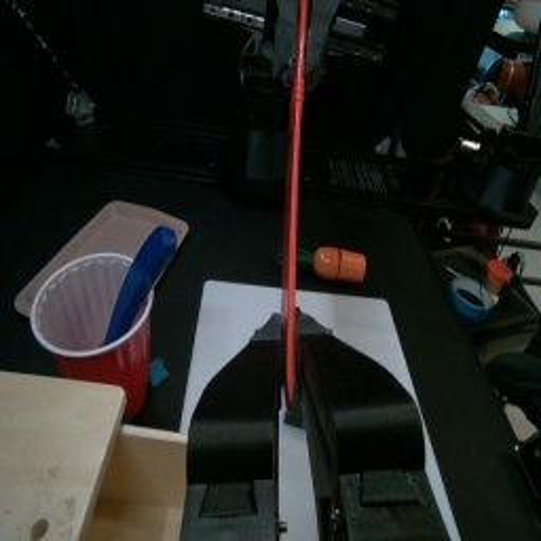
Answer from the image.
how far is it the spot at pixel [440, 315] to the spot at pixel [100, 508]
(in inches)
Answer: 17.6 in
The spot at pixel [480, 117] and the spot at pixel [265, 408]: distance, in inches?
Answer: 33.4 in
The spot at pixel [265, 408] and the spot at pixel [218, 360]: which of them is farther from the lens?
Answer: the spot at pixel [218, 360]
Can you estimate how far the spot at pixel [408, 296] is from the spot at pixel [218, 360], in inches?
Answer: 11.5 in
Camera distance of the spot at pixel [87, 345], in inches?
Answer: 12.2 in
Which is further into the scene, the spot at pixel [480, 117] or the spot at pixel [408, 296]?
Answer: the spot at pixel [480, 117]
